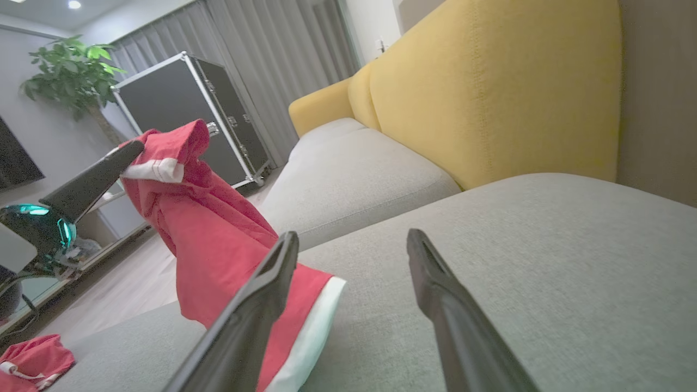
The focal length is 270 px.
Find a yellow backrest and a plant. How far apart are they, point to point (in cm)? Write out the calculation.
Yellow backrest: pixel (489, 92), depth: about 46.9 cm
Plant: pixel (76, 65), depth: about 231.3 cm
Difference across the image: about 298.6 cm
Depth difference = 231.3 - 46.9 = 184.4 cm
Total distance = sqrt(difference across the image^2 + depth difference^2) = sqrt(298.6^2 + 184.4^2) = 350.9 cm
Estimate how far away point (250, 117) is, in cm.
322.9
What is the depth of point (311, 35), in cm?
307.3
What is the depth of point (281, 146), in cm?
351.2
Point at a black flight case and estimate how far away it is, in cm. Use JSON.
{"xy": [185, 109], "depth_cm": 225.7}
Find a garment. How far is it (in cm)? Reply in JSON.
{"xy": [212, 240], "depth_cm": 21.2}
